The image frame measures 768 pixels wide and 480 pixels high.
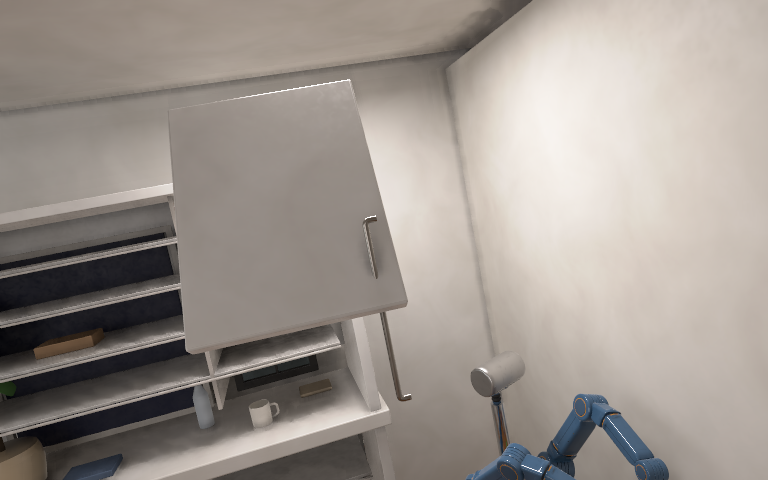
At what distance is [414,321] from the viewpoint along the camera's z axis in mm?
2854

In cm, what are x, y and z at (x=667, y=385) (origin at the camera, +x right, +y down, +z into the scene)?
(94.5, 48.5, 161.0)

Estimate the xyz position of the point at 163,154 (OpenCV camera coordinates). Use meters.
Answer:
(-1.132, -0.439, 2.481)

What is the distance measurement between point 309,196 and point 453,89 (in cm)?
172.3

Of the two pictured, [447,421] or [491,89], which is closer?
[491,89]

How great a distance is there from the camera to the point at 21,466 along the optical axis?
1.931 m

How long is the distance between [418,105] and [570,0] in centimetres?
119.5

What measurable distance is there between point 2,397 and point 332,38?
2213 mm

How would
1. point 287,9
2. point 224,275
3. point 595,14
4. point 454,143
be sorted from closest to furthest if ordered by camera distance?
1. point 224,275
2. point 595,14
3. point 287,9
4. point 454,143

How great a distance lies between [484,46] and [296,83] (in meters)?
1.003

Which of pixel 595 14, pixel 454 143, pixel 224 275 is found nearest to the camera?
pixel 224 275

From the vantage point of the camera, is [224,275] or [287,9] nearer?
[224,275]

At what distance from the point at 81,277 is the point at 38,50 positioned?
1.020 meters

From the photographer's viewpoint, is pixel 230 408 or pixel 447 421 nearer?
pixel 230 408

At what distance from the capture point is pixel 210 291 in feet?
3.953

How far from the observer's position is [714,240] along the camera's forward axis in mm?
1321

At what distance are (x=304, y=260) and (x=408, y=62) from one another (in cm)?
187.3

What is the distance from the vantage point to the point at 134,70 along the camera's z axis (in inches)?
82.37

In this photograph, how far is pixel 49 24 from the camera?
59.65 inches

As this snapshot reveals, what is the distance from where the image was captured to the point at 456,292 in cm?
290.4

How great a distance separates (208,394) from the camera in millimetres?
2404

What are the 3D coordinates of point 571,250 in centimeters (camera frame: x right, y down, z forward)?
(76.6, 4.3, 197.5)

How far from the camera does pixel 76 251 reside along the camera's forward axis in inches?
87.83
